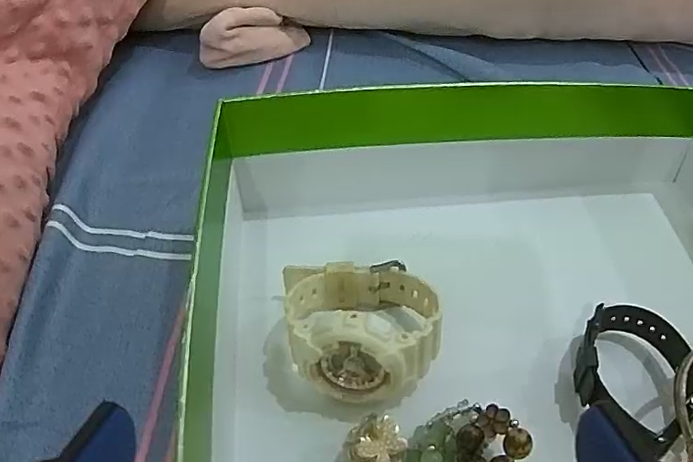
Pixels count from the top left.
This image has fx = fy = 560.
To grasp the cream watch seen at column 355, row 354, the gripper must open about 58 millimetres.
